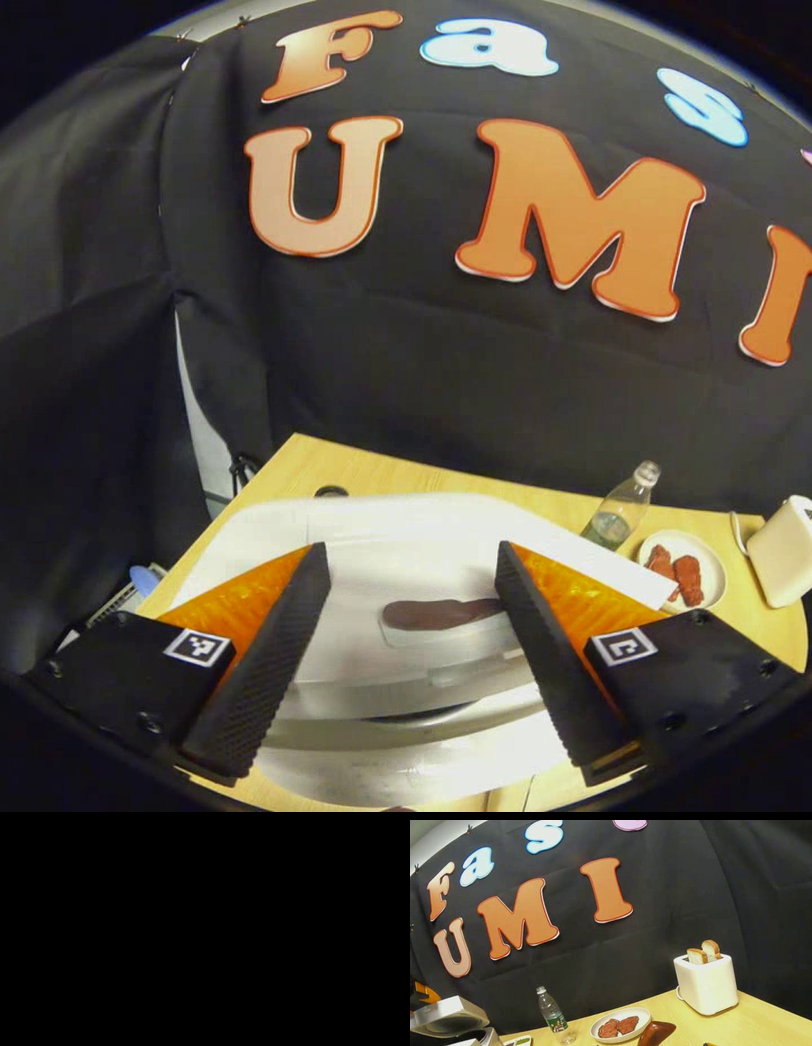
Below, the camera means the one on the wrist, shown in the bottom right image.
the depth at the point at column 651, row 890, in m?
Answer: about 0.787 m
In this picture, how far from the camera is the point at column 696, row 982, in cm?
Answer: about 44.5 cm
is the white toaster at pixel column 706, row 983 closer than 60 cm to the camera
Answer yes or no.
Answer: yes
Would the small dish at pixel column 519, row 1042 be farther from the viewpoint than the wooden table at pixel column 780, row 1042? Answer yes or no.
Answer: yes
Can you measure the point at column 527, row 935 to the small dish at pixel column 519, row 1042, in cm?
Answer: about 48.7 cm
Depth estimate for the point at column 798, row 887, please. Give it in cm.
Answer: about 44.7 cm
